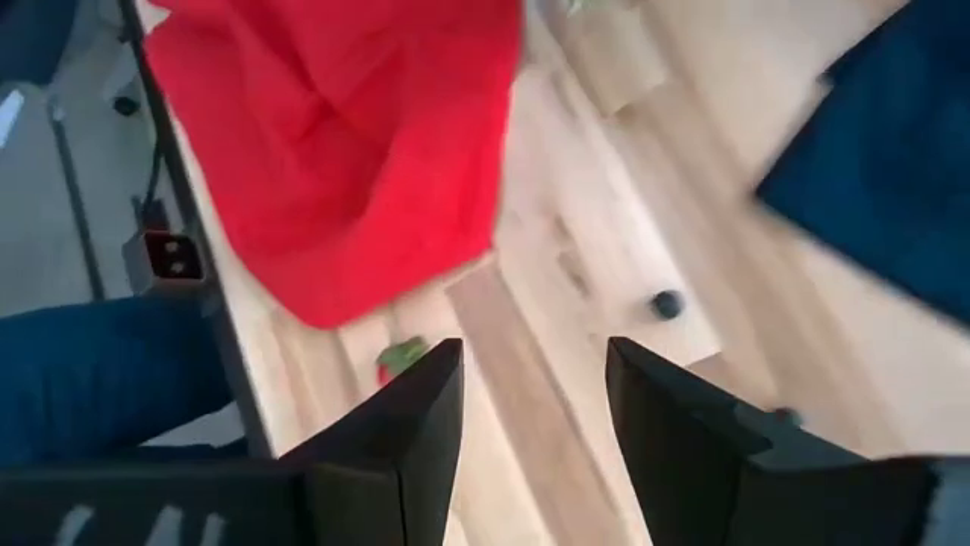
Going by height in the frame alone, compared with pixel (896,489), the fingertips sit higher.
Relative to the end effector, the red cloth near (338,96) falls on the left.
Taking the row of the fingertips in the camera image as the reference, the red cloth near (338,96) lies above it.
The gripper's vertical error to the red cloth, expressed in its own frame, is 5.1 cm up.
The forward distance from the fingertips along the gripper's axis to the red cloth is 26.5 cm.
